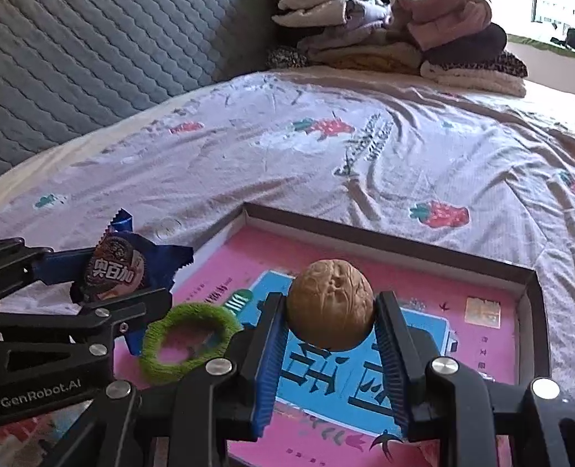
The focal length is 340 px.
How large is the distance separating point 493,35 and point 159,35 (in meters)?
1.054

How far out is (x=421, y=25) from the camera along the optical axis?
92.7 centimetres

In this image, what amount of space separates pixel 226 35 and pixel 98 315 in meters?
1.171

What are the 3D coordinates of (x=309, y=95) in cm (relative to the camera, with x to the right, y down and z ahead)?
(4.5, -32.2, 75.0)

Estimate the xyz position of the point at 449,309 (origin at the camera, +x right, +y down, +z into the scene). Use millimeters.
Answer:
(133, 65, 256)

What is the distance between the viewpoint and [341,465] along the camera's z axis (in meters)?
0.164

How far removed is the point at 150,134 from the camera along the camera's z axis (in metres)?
0.617

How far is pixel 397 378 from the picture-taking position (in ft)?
0.258

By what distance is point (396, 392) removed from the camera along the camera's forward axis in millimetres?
78

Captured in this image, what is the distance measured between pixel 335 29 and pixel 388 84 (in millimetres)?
491

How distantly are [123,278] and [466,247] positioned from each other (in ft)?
1.043

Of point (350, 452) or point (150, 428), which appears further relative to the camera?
point (350, 452)

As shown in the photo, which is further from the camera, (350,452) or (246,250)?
(246,250)

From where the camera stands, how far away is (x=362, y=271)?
30.3 cm

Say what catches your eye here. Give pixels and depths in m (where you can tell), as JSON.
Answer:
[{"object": "packet", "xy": [120, 270], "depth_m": 0.173}, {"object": "box", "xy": [529, 276], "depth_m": 0.242}, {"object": "green fuzzy ring", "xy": [186, 342]}, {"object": "walnut", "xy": [330, 304], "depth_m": 0.106}]

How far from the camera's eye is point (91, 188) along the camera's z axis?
17.75 inches

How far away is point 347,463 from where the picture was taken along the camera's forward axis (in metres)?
0.164

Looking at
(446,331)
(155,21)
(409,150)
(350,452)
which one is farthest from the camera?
(155,21)
